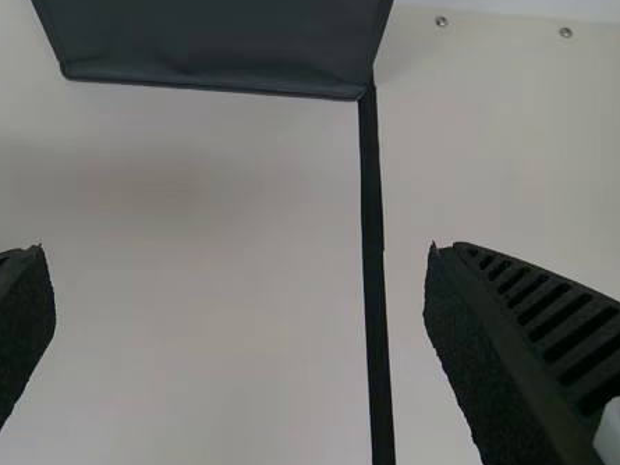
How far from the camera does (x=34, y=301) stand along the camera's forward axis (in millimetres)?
103

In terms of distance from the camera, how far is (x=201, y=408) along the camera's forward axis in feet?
1.341

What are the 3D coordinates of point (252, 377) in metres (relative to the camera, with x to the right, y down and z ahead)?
(-0.045, 0.113, 0.423)

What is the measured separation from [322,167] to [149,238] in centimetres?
16.9

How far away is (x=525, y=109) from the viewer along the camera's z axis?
568 millimetres

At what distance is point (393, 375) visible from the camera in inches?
17.28

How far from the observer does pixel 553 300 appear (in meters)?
0.094

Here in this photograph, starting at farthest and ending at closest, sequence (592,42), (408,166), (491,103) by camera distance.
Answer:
(592,42) > (491,103) > (408,166)

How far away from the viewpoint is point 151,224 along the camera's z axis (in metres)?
0.463

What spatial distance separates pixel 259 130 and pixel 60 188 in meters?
0.187

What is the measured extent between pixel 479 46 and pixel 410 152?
0.547 feet

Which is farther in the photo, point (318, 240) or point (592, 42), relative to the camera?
point (592, 42)

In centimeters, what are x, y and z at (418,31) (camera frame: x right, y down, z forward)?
(11.7, -21.7, 59.3)

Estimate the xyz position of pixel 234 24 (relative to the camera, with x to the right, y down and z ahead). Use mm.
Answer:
(-64, -176, 457)

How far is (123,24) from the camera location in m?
0.454

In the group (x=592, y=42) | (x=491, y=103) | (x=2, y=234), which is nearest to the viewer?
(x=2, y=234)

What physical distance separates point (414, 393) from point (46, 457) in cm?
27.8

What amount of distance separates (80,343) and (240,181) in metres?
0.191

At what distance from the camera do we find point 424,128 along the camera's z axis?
1.773 feet

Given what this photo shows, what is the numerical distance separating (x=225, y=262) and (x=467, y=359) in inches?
14.79

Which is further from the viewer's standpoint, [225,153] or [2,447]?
[225,153]

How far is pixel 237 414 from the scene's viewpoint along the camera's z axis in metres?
0.411

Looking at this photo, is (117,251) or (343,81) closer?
(117,251)
